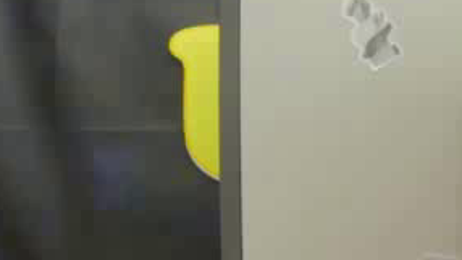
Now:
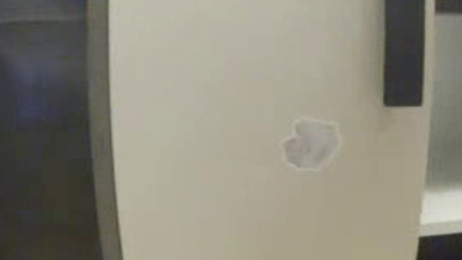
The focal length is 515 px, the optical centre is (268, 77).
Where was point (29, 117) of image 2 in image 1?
[124, 221]
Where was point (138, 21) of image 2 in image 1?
[270, 165]
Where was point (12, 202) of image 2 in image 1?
out of view
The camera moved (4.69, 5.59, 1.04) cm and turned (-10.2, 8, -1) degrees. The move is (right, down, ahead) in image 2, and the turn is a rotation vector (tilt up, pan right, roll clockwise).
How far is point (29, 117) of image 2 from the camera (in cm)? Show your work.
In image 1: (124, 221)
Lens distortion: too large to triangulate
Depth by eye ≈ 92.7 cm
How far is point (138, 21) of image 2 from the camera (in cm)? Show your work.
In image 1: (270, 165)
Lens distortion: too large to triangulate
Depth by eye ≈ 39.5 cm
